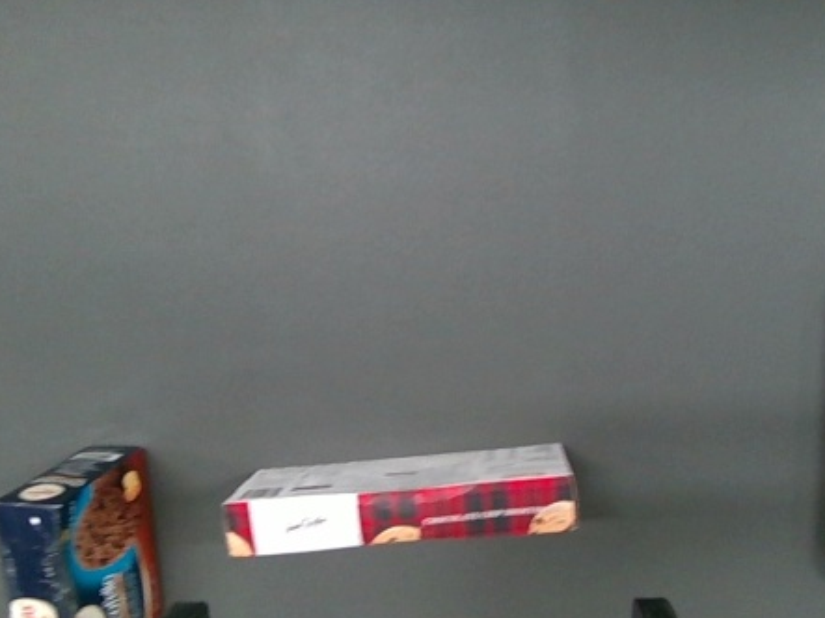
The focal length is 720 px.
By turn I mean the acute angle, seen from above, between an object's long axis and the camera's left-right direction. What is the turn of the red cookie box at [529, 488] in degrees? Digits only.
6
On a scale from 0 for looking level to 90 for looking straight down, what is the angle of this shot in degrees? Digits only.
82
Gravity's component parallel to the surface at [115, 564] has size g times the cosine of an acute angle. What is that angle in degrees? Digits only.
5
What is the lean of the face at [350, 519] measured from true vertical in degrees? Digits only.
87
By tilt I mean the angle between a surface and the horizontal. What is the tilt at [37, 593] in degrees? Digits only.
3
